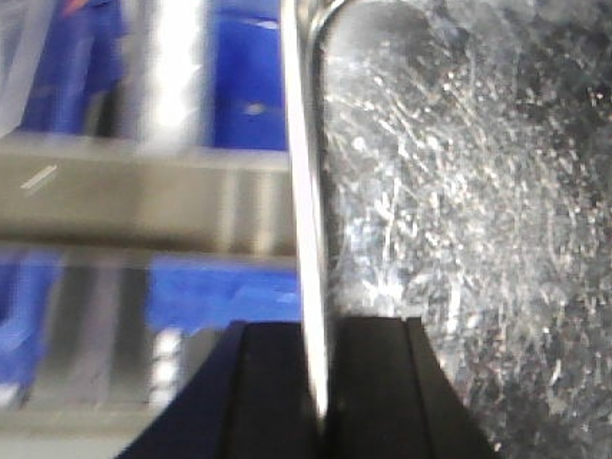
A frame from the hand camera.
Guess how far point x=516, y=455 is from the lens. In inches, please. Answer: Approximately 5.9 inches.
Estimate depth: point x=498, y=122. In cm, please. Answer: Estimated at 16.0 centimeters.
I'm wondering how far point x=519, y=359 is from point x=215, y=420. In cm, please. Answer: About 8.6 centimeters.
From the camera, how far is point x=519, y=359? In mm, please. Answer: About 152 millimeters.
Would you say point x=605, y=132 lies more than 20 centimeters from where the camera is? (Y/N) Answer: N
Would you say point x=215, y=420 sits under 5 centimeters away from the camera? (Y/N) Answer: N
